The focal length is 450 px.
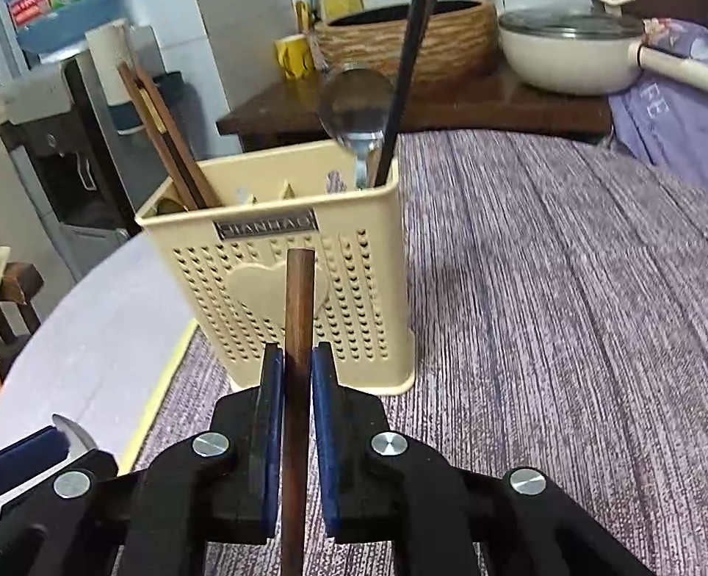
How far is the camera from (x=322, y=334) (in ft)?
0.89

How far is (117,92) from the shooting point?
75.1 cm

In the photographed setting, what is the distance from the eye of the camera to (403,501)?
2.76 inches

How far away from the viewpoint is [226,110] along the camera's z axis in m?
0.96

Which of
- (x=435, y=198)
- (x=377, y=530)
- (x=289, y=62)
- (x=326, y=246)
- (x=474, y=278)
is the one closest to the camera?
(x=377, y=530)

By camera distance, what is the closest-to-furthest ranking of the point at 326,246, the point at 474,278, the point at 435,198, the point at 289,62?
1. the point at 326,246
2. the point at 474,278
3. the point at 435,198
4. the point at 289,62

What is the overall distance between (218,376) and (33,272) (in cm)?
39.0

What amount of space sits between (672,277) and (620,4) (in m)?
0.56

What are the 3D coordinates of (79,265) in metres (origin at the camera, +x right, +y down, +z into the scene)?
(-0.771, -0.049, 1.111)

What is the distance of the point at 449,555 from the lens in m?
0.06

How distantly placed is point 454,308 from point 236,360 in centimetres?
17.1

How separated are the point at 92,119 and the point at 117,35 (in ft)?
0.61

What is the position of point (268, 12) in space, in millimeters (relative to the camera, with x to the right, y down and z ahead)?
(-206, -712, 1004)

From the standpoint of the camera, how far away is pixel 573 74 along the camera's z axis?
610mm

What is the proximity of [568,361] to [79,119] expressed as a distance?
3.027 ft

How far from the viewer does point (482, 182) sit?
0.49 meters

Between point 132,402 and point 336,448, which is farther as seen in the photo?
point 132,402

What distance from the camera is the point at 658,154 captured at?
56.9 centimetres

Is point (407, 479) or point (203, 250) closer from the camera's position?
point (407, 479)

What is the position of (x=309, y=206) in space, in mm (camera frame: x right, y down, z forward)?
(-20, -38, 207)

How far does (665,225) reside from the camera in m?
0.37

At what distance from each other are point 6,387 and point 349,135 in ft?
1.34

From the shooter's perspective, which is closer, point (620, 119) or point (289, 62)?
point (620, 119)
